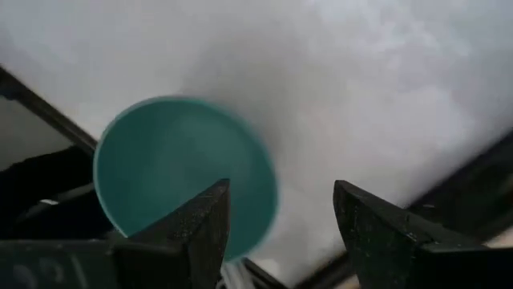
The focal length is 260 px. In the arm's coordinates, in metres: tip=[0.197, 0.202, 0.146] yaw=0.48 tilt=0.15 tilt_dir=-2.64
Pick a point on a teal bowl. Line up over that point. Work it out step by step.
Teal bowl: pixel (177, 144)
Going straight down, the gripper lands at: (293, 109)
Error right in the image ≈ -0.110 m
Error up in the image ≈ -0.033 m
Image right, in the arm's axes = (cos(yaw), sin(yaw)) = (cos(0.48), sin(0.48)) = (0.887, 0.462)
Image up, in the arm's axes = (-sin(yaw), cos(yaw)) = (-0.462, 0.887)
Move = error right · image right + error up · image up = -0.110 · (0.887, 0.462) + (-0.033) · (-0.462, 0.887) = (-0.082, -0.080) m
Target = tip + move = (0.197, 0.202) + (-0.082, -0.080) = (0.115, 0.122) m
Distance to move = √((-0.082)² + (-0.080)²) = 0.115 m
Lined up before moving (within 0.02 m)? 0.115 ≥ 0.02, so no
